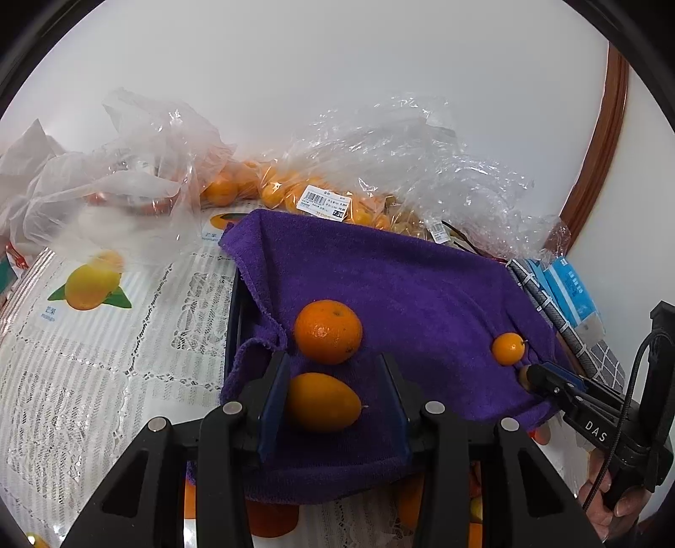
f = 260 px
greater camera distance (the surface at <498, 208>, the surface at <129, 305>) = surface at <498, 208>
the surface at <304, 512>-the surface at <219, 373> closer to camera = surface at <304, 512>
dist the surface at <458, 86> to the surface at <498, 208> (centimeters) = 23.2
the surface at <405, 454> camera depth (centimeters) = 6.4
